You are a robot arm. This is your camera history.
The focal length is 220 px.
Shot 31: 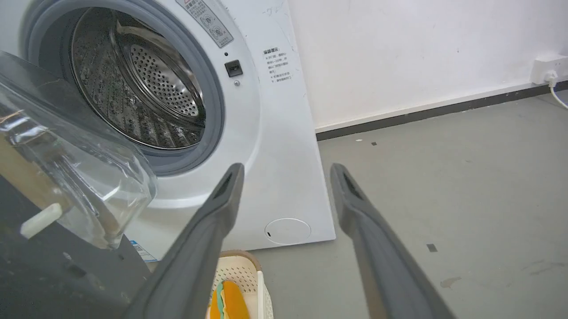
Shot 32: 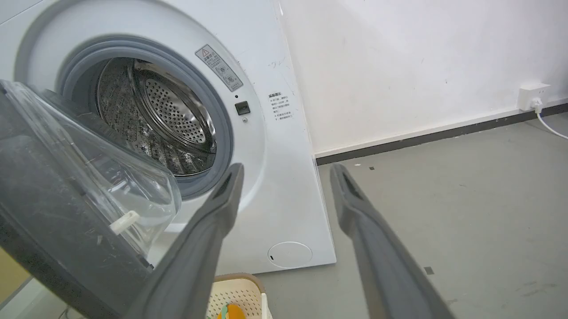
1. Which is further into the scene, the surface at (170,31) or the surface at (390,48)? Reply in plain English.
The surface at (390,48) is farther.
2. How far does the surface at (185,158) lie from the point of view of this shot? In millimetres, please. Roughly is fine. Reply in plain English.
It's roughly 817 mm from the lens.
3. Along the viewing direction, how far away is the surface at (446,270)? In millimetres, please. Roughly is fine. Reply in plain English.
Roughly 505 mm from the viewpoint.
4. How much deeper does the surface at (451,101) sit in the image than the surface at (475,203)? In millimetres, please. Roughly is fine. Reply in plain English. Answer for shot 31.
291 mm.
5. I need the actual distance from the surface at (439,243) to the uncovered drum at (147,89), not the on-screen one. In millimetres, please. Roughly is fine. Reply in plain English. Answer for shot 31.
I'd say 987 mm.
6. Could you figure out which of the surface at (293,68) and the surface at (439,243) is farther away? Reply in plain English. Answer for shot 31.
The surface at (439,243), by depth.
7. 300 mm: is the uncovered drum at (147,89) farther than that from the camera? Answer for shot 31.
Yes.
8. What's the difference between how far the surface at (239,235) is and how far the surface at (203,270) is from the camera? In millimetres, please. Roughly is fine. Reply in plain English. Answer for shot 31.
by 494 mm
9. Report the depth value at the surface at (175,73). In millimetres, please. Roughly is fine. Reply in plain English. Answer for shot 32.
About 359 mm.
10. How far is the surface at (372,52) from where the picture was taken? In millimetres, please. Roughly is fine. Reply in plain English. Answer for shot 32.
It's roughly 773 mm from the lens.
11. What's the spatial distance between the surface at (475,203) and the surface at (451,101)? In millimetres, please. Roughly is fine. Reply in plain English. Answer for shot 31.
Straight line: 482 mm.
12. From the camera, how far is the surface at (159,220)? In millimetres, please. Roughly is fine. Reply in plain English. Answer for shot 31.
533 mm.
